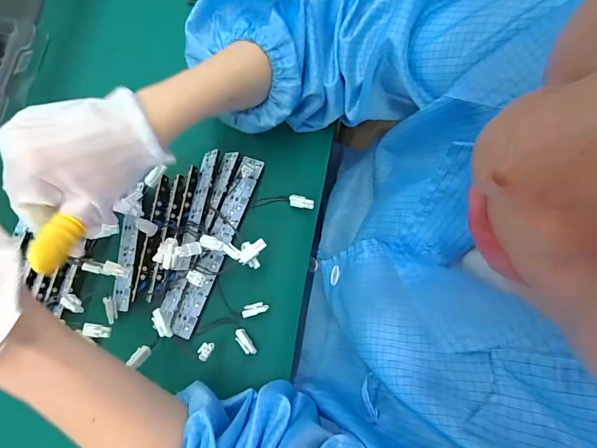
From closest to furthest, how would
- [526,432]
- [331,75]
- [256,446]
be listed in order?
[526,432]
[256,446]
[331,75]

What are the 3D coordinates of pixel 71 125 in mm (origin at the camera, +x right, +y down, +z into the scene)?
(-140, -60, 217)

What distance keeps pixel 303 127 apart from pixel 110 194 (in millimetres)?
231

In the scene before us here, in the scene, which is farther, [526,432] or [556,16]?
[556,16]

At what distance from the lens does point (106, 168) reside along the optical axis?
22.5 centimetres

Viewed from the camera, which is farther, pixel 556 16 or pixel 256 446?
pixel 256 446

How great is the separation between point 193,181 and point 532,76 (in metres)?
0.288

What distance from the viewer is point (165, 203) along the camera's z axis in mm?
373

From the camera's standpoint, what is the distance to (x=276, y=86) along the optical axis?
32.6 cm

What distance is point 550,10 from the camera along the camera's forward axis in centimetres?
23.4

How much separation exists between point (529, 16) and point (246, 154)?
0.256 metres

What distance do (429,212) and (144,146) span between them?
0.201m

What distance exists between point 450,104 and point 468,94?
1.6cm

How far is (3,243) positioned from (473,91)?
32.5 centimetres

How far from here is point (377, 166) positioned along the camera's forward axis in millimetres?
437

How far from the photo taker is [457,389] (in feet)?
0.750

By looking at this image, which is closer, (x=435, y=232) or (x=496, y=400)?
(x=496, y=400)

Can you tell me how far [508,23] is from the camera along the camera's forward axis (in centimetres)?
25.3

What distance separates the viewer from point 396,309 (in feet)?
0.914

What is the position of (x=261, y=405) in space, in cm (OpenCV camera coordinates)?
(-2.9, 13.8, 28.2)

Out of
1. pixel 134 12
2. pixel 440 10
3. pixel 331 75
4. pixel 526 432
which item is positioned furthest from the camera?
pixel 134 12

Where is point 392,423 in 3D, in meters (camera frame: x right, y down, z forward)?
(0.068, 0.147, 0.280)

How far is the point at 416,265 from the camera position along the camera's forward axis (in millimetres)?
247
